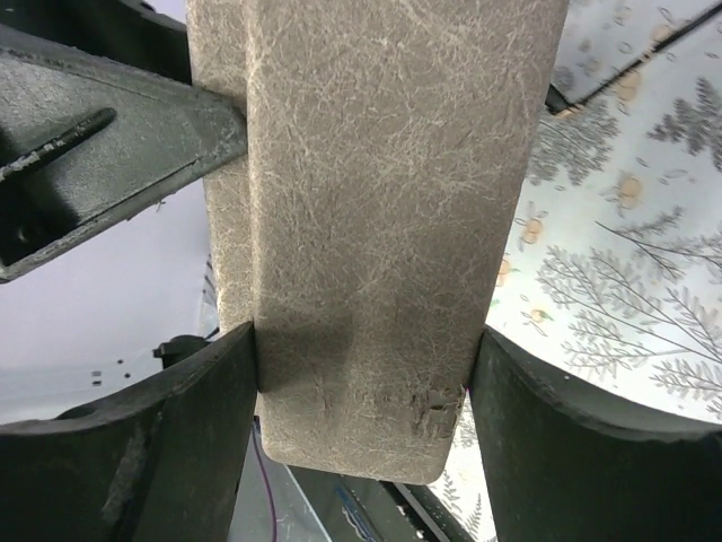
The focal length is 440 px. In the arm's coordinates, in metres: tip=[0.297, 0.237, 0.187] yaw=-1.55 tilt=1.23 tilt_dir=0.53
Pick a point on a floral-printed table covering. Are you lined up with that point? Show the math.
Floral-printed table covering: pixel (607, 293)
Going straight down, the gripper lands at: (607, 324)
Offset right in the image ~ 0.001 m
Offset up in the image ~ 0.018 m
Image right, in the arm's axes = (cos(yaw), sin(yaw)) = (cos(-1.55), sin(-1.55)) = (0.021, -1.000)
Image up, in the arm's axes = (-sin(yaw), cos(yaw)) = (1.000, 0.021)
Move = offset right * image right + offset up * image up = 0.001 * (0.021, -1.000) + 0.018 * (1.000, 0.021) = (0.018, -0.001) m
New position = tip + move = (0.297, 0.237) + (0.018, -0.001) = (0.315, 0.236) m
Length of the move = sqrt(0.018**2 + (-0.001)**2) = 0.018 m
Lined up (within 0.02 m)? 0.018 < 0.02, so yes
